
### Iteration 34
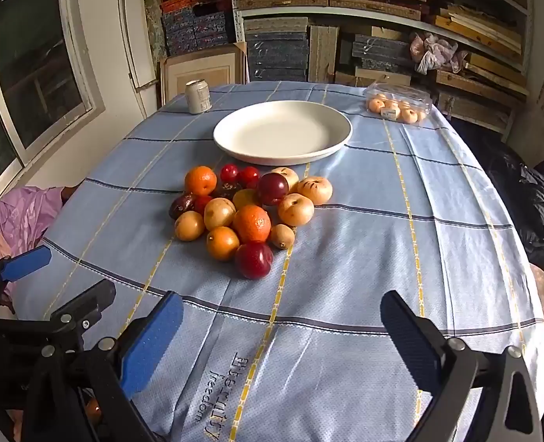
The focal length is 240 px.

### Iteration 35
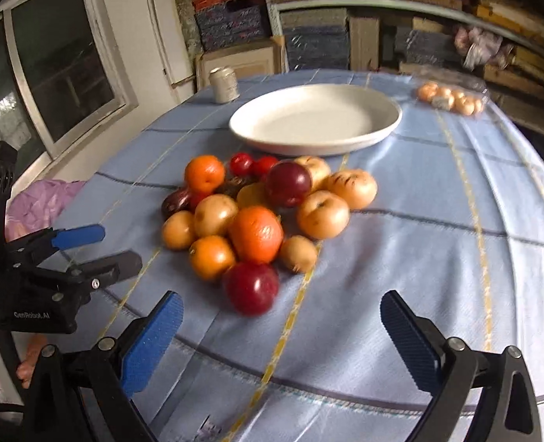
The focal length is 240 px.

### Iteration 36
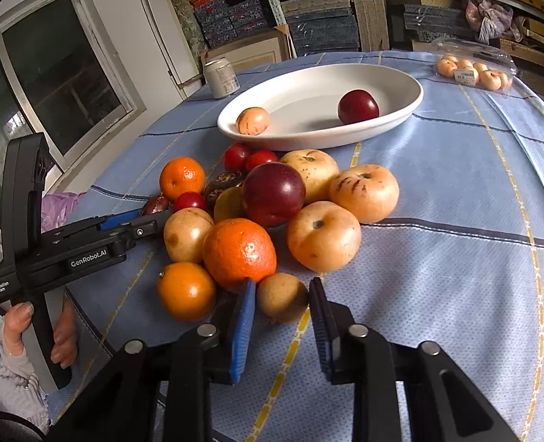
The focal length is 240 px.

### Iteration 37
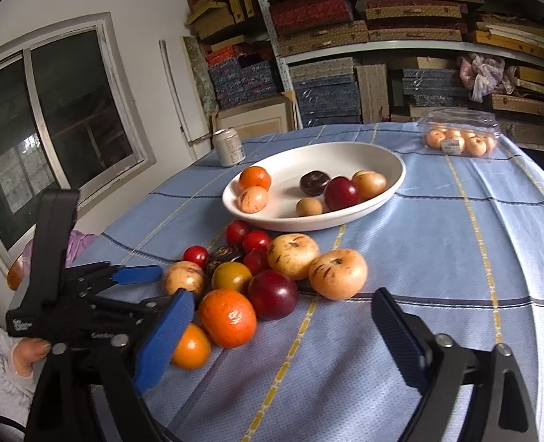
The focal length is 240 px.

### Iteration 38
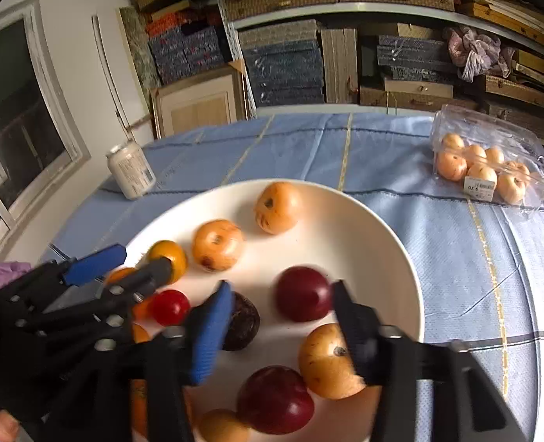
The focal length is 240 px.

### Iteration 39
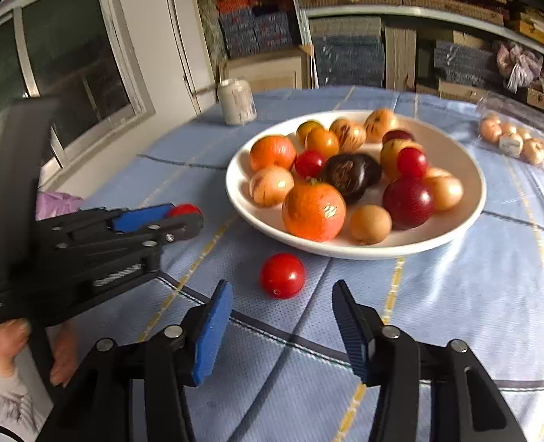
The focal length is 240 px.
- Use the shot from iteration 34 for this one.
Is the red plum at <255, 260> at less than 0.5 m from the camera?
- yes
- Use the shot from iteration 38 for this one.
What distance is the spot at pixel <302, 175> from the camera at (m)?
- about 0.300 m
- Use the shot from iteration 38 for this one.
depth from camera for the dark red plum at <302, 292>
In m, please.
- about 0.132 m
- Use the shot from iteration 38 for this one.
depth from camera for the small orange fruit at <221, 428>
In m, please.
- about 0.090 m
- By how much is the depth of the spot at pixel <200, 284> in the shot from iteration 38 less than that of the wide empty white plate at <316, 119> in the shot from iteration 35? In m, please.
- 0.165 m
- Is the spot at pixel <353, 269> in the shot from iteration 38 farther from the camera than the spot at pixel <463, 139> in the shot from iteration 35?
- no
